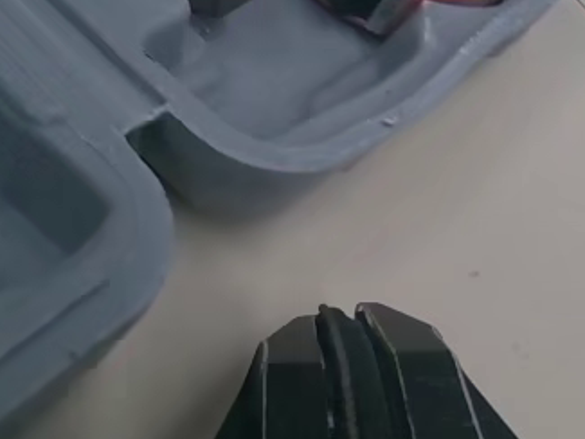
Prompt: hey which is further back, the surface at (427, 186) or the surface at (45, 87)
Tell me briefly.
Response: The farther one is the surface at (427, 186).

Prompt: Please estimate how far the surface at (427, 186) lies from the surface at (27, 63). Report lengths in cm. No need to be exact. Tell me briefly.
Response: About 7 cm, straight-line.

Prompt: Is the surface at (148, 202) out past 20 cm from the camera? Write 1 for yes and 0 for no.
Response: 0

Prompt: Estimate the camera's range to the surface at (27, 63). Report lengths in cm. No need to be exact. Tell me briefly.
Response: 8 cm or so.

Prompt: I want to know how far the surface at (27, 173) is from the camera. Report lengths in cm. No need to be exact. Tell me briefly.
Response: It's 8 cm away.

